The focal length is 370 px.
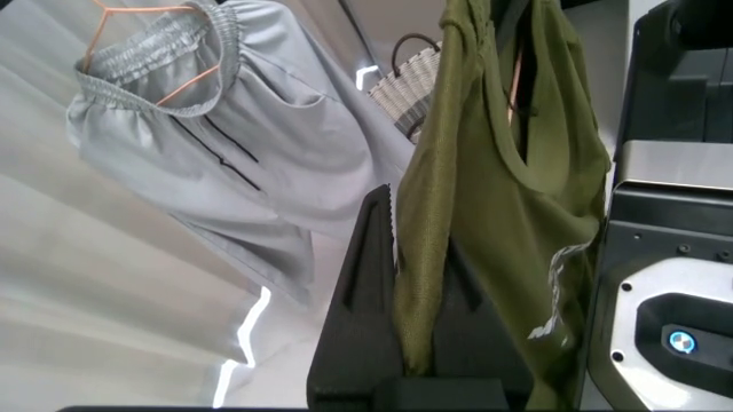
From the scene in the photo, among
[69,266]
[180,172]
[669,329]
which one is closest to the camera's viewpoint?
[669,329]

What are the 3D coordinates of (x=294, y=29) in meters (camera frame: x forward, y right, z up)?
(0.550, -0.104, 0.270)

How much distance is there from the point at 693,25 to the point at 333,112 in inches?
18.72

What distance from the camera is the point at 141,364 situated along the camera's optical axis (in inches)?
44.05

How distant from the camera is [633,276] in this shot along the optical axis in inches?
12.19

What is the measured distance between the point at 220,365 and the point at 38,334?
585 mm

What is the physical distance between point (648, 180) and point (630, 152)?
0.034m

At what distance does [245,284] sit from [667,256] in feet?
4.419

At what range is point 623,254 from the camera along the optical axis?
0.333 m

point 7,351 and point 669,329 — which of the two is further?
point 7,351

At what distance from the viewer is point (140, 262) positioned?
1.109m

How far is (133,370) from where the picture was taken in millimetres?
1097

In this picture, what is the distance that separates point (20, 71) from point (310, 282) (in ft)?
2.795

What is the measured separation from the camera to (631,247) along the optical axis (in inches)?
13.11

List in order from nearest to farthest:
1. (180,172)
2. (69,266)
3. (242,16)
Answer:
(242,16) → (180,172) → (69,266)

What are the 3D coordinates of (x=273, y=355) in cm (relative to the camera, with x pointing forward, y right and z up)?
(134.2, -33.2, -53.6)

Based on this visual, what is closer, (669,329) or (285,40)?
(669,329)

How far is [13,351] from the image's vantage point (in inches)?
34.31

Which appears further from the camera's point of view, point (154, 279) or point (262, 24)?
point (154, 279)

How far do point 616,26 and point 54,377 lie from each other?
216.9cm

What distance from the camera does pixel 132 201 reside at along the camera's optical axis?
1.079 metres

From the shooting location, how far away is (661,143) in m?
0.349

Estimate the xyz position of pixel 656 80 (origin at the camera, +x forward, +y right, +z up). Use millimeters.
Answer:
(392, 315, 138)
